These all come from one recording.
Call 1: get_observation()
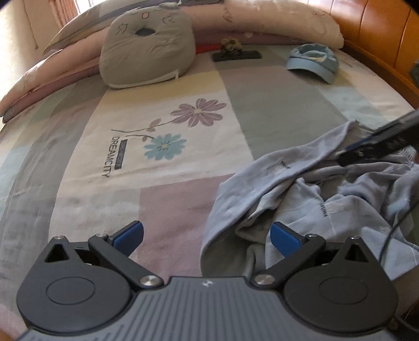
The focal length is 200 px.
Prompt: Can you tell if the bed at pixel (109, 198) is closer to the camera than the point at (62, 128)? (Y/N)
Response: Y

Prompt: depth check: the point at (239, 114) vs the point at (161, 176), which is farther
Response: point at (239, 114)

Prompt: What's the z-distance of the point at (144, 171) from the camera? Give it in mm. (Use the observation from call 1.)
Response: 299

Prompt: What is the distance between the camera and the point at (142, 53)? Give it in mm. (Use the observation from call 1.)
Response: 459

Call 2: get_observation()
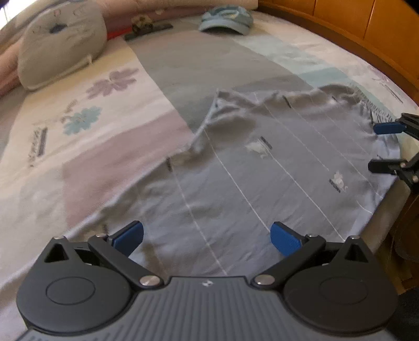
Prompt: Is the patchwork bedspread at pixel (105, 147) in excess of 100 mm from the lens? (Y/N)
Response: Y

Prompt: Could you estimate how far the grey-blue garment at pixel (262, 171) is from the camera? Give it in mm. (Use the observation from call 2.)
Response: 189

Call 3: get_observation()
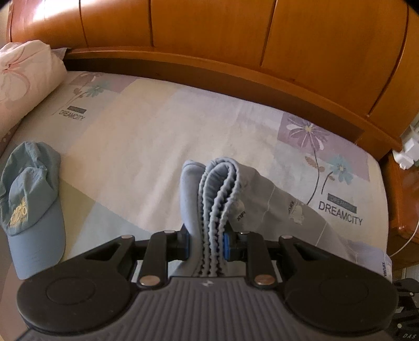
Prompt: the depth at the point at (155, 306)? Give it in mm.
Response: 48

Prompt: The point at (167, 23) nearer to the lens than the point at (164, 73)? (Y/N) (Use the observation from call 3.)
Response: Y

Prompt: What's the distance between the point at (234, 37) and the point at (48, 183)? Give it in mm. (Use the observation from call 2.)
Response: 532

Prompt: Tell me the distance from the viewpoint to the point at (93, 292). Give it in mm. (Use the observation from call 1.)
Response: 48

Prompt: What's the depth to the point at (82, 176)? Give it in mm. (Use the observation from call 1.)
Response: 304

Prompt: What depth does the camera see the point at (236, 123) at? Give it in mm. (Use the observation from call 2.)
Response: 217

